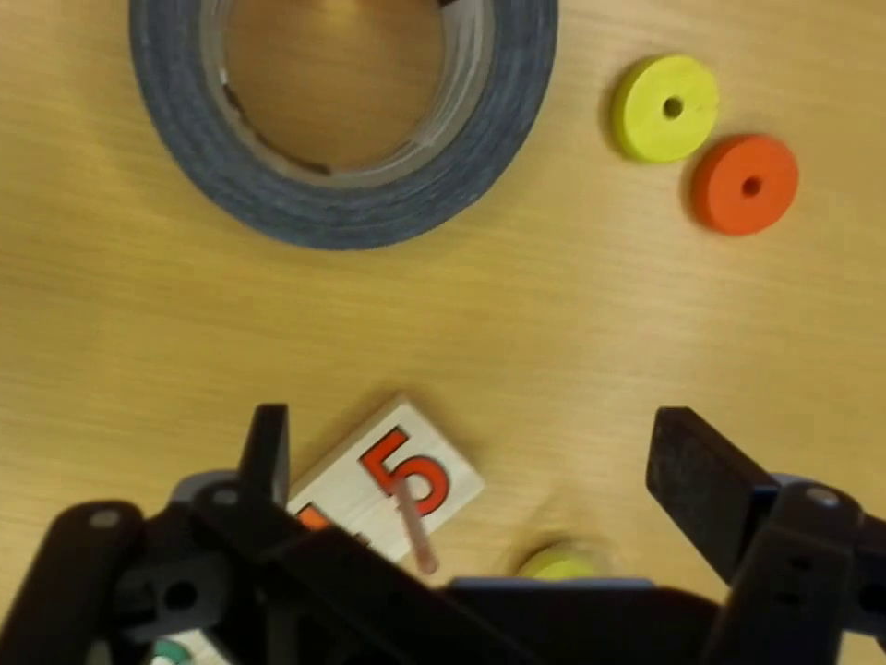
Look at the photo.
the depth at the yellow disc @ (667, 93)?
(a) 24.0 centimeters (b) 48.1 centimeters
a
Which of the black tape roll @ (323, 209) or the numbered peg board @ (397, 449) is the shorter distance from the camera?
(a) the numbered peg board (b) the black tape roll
b
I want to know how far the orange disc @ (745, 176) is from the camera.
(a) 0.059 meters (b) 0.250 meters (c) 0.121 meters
b
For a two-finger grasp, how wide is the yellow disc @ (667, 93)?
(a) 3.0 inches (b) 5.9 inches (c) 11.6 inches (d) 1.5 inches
d
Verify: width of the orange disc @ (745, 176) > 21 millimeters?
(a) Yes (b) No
a
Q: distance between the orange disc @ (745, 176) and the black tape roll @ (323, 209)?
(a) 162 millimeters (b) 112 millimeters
a
